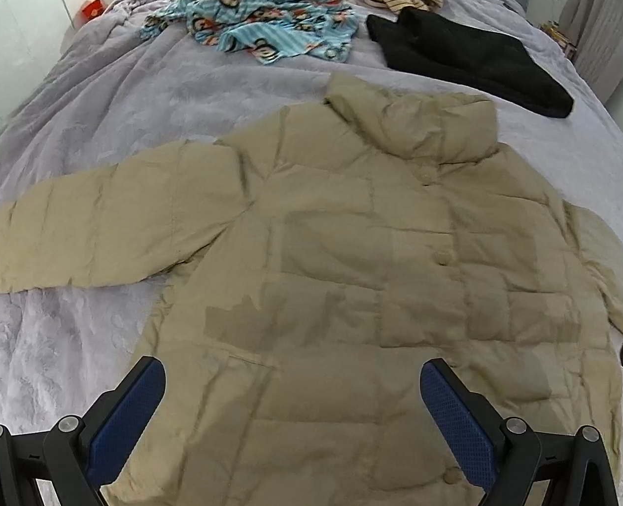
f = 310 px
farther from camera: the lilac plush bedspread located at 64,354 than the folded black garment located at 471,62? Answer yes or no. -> No
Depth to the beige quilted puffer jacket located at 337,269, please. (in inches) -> Somewhere near 9.7 inches.
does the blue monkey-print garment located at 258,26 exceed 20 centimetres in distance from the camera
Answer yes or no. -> Yes
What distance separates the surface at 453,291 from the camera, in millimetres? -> Estimated at 244 millimetres.
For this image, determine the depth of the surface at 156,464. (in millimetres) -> The depth is 160 millimetres.
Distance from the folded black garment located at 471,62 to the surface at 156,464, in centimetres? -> Around 71.1 centimetres.
